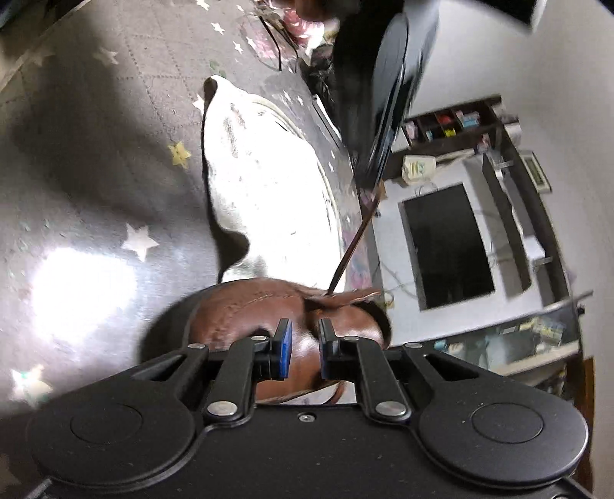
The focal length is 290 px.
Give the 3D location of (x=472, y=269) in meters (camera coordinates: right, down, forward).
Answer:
(1.361, 0.119, 2.095)

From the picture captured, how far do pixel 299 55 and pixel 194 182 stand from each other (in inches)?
24.60

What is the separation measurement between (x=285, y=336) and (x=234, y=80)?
12.61 inches

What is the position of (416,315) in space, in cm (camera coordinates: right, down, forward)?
(91.9, 50.8, 226.3)

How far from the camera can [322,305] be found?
199 millimetres

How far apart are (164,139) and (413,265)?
2441 mm

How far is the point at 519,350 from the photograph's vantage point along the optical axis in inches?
60.97

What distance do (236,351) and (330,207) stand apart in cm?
44.0

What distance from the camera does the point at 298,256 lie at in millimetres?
345

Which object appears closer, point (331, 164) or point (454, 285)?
point (331, 164)

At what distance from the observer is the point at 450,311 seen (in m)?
2.128

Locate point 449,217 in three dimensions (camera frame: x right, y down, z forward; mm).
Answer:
(1239, -337, 2285)

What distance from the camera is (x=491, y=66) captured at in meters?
1.675

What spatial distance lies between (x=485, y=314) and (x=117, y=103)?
2.484m

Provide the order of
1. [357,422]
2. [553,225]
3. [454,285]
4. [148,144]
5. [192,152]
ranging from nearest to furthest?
[357,422] < [148,144] < [192,152] < [553,225] < [454,285]

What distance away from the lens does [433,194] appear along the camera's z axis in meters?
2.404

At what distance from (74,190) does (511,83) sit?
10.051 ft

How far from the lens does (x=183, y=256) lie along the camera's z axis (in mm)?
183

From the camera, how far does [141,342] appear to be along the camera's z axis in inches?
5.37

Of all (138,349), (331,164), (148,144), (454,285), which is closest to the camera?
(138,349)

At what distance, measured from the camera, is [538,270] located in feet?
5.864

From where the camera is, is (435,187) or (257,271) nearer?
(257,271)

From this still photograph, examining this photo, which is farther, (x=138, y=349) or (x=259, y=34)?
(x=259, y=34)
